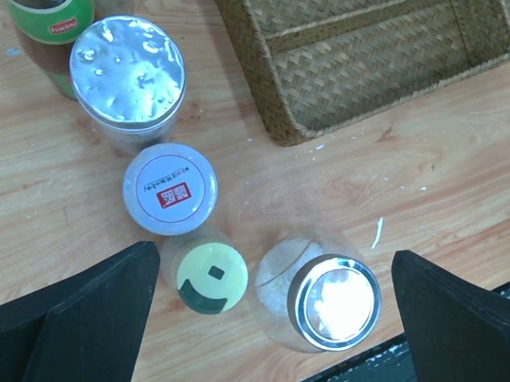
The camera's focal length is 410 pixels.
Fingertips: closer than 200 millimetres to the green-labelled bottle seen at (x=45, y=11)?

yep

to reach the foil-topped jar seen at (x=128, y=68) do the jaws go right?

nope

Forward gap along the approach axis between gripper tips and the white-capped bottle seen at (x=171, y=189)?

around 9.4 centimetres

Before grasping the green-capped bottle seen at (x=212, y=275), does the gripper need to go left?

yep

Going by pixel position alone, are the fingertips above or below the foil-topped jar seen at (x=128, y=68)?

below

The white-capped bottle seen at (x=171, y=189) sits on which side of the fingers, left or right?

left

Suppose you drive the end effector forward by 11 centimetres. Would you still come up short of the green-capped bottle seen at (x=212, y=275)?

nope

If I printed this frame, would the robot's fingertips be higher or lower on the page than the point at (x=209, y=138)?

lower

